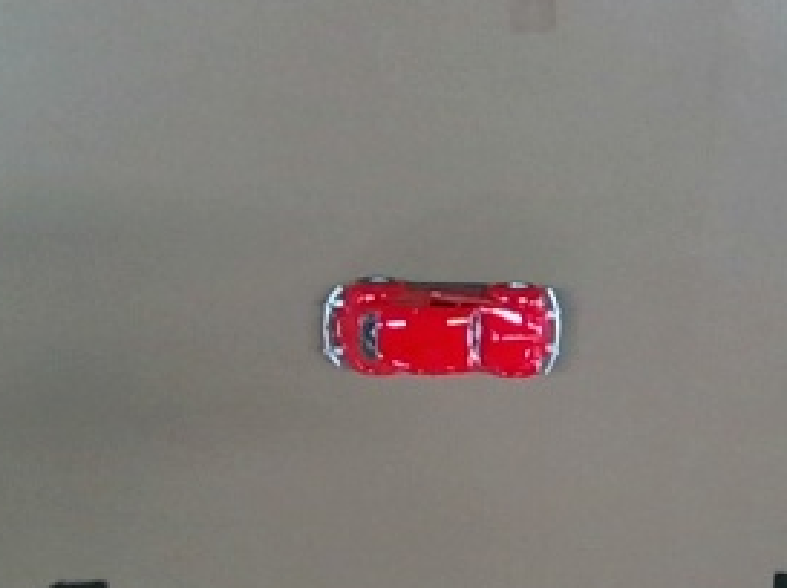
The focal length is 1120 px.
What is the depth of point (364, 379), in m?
0.571
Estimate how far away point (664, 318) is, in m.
0.575
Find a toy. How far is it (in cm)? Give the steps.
Pixel: (442, 330)
Endpoints: (321, 327), (560, 332)
Apparent size = √((560 - 321)² + (332 - 327)²) = 239 px
Physical size ≈ 11.8 cm
Distance = focal length · physical size / apparent size = 1120 · 11.8 / 239 = 55.3 cm
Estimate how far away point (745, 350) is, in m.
0.579
